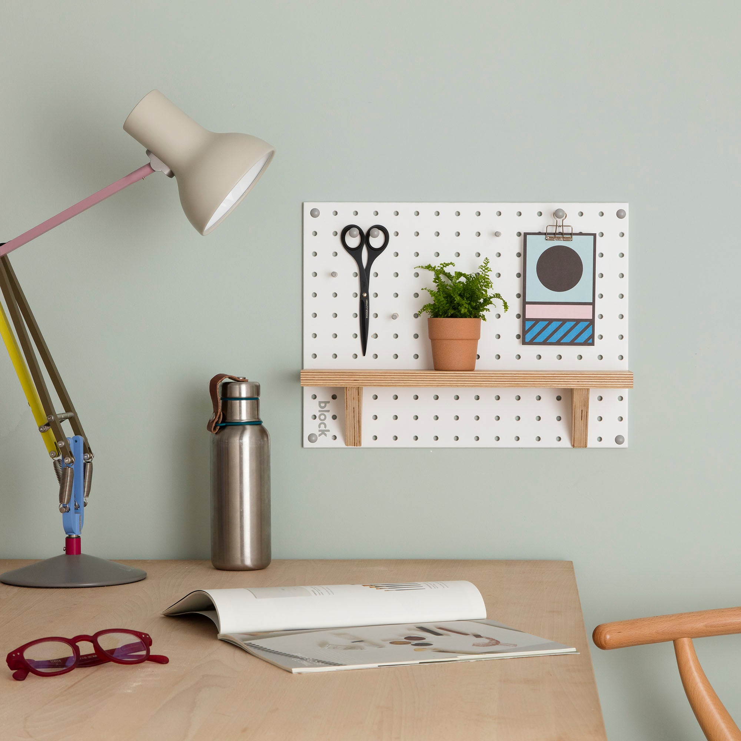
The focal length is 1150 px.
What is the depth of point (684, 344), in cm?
149.2
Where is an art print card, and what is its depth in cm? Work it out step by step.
Pixel: (558, 289)
Edge pixels: (557, 344), (558, 241)
Span in pixels = sqrt((558 - 557)**2 + (344 - 241)**2) = 103 px
Actual span ~ 13.5 cm
Depth = focal length * actual span / span in pixels = 1150 * 13.5 / 103 = 150.7 cm
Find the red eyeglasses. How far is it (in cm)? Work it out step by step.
Pixel: (72, 658)
Edge pixels: (6, 661), (165, 655)
Span in pixels = sqrt((165 - 6)**2 + (661 - 655)**2) = 159 px
Actual span ~ 13.9 cm
Depth = focal length * actual span / span in pixels = 1150 * 13.9 / 159 = 100.5 cm
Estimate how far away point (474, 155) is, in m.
1.498
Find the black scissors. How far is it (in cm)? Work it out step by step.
Pixel: (364, 269)
Edge pixels: (358, 226), (363, 354)
Span in pixels = sqrt((363 - 358)**2 + (354 - 226)**2) = 128 px
Actual span ~ 16.6 cm
Depth = focal length * actual span / span in pixels = 1150 * 16.6 / 128 = 149.1 cm
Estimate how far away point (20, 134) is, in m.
1.520
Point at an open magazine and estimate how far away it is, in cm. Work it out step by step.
Pixel: (376, 614)
Edge pixels: (166, 614), (575, 650)
Span in pixels = sqrt((575 - 166)**2 + (650 - 614)**2) = 411 px
Actual span ~ 38.7 cm
Depth = focal length * actual span / span in pixels = 1150 * 38.7 / 411 = 108.3 cm
